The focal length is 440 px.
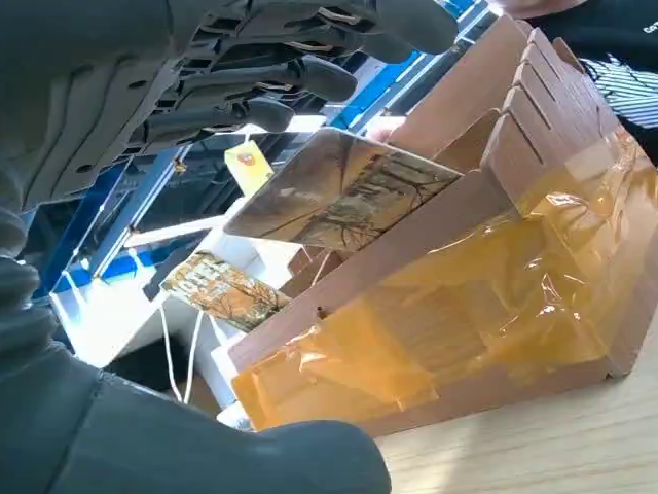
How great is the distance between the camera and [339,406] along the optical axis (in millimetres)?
197

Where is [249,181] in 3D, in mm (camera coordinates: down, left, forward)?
(-104, 126, 714)

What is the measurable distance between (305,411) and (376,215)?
115mm

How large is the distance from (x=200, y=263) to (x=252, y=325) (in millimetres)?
46

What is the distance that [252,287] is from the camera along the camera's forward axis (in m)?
0.210

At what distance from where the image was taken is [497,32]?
8.35 inches

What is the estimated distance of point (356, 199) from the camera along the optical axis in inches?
5.30

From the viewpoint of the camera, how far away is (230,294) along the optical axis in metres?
0.215

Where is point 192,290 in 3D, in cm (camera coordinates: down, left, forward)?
(2.1, 6.6, 21.7)

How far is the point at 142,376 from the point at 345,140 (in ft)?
3.391

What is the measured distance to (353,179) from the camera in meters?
0.125

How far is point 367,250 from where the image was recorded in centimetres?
16.5

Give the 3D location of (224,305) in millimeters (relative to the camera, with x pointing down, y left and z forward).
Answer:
(29, 51, 221)

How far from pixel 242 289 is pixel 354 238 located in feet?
0.248

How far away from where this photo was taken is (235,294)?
0.214 metres

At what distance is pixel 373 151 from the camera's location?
0.114m
